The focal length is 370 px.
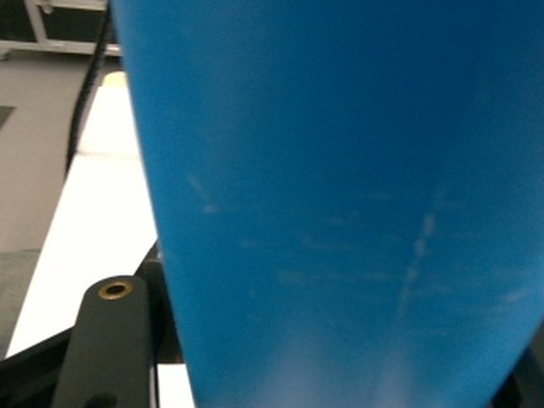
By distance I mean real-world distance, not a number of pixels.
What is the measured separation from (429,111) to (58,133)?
183.4cm

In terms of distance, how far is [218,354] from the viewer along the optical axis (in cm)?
6.5

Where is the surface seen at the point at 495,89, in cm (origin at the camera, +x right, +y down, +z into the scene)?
(2.2, -1.1, 3.7)

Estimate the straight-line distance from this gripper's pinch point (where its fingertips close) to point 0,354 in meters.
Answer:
0.461

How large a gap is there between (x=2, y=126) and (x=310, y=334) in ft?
6.391

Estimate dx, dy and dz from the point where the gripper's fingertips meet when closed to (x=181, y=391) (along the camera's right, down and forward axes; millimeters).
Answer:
(-74, 133, 159)

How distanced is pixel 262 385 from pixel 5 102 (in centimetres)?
211.8

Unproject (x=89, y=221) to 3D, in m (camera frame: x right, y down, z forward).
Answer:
(-0.189, 0.018, 0.376)

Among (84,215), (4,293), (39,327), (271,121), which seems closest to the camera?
(271,121)

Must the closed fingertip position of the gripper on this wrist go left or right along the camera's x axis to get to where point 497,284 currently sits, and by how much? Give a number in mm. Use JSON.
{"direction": "right", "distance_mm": 25}

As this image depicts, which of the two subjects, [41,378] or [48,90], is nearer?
[41,378]

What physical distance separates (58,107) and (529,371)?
201.9 cm

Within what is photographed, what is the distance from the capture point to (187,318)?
64 mm

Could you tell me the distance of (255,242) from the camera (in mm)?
49

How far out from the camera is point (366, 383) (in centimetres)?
6.4

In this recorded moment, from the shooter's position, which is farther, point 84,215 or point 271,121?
point 84,215

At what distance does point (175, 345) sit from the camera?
0.083 metres

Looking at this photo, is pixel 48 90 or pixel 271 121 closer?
pixel 271 121

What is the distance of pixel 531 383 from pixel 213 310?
0.054 metres

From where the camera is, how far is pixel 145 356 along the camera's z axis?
0.063 meters

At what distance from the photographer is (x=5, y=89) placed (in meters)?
1.781

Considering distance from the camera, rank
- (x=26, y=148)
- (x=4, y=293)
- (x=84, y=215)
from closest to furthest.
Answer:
(x=84, y=215)
(x=4, y=293)
(x=26, y=148)

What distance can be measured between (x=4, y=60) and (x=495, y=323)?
2.563 meters

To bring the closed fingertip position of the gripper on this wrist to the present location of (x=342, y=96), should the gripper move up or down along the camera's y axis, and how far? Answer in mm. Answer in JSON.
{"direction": "up", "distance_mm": 17}

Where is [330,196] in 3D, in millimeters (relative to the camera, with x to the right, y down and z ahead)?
(7, -1, 44)

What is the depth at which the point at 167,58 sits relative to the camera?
3.9 cm

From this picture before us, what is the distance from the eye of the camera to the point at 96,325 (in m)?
0.069
